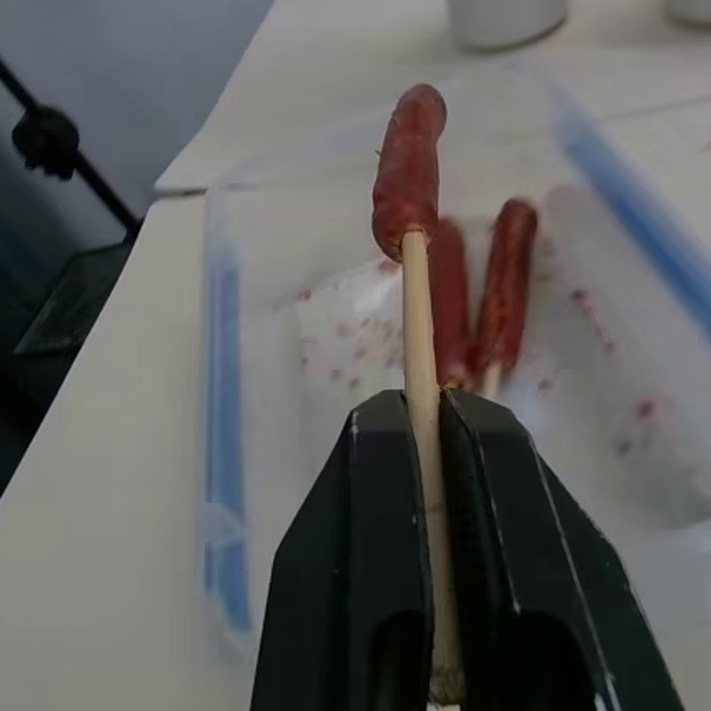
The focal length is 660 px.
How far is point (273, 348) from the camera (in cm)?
28.9
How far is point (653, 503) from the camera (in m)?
0.20
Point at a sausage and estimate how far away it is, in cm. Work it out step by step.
Pixel: (405, 150)
Opposite edges: (378, 170), (439, 175)
Span in the image = √((439 - 378)² + (175 - 170)²) = 61 px
Real span ≈ 1.4 cm
Depth = focal length · real span / span in the image = 660 · 1.4 / 61 = 15.1 cm
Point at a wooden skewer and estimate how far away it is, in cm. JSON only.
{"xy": [418, 343], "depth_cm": 10.5}
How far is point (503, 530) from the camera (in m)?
0.07
